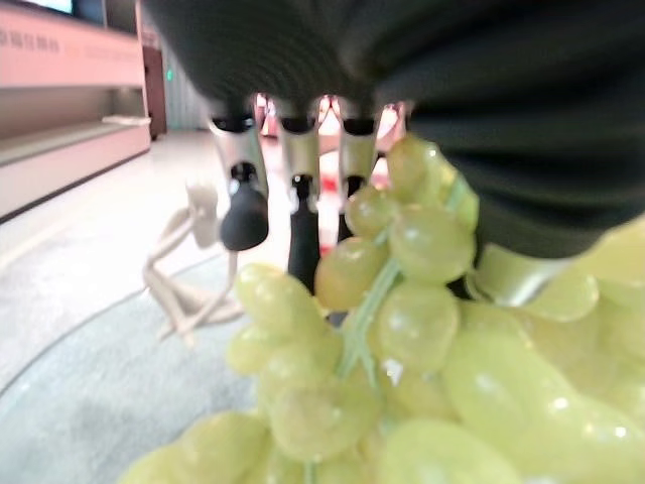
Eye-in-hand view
Where along the depth axis is point (600, 391), counting from the camera?
A) 134 mm B) 81 mm
B
Say how far point (513, 266) is from point (310, 167).
A) 235 mm B) 90 mm C) 146 mm
B
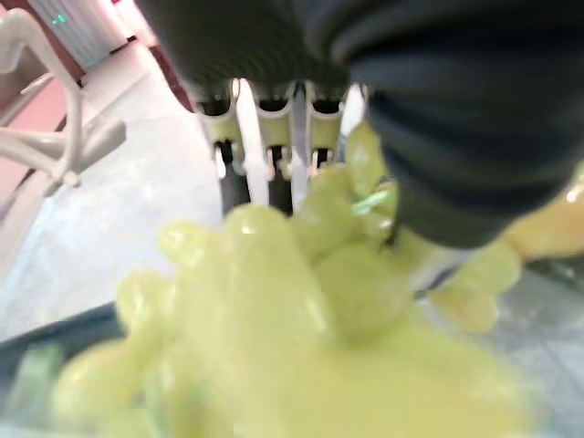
Where along the depth axis is point (42, 424), counting from the camera?
A) 66 mm B) 134 mm
B
Say how far point (526, 291) is from point (316, 215).
A) 162 mm B) 68 mm C) 105 mm
C
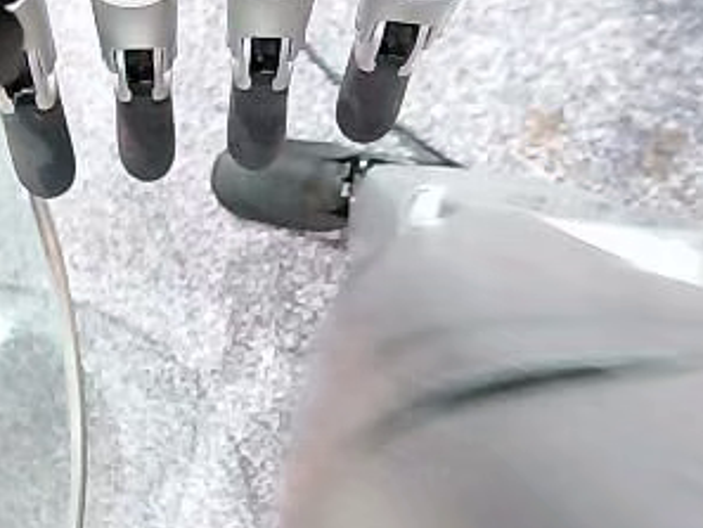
Where along the depth axis is point (701, 58), counting from the camera?
A) 393 mm B) 652 mm
B
Say how far point (242, 285) is from point (569, 121).
A) 608 mm B) 284 mm
B
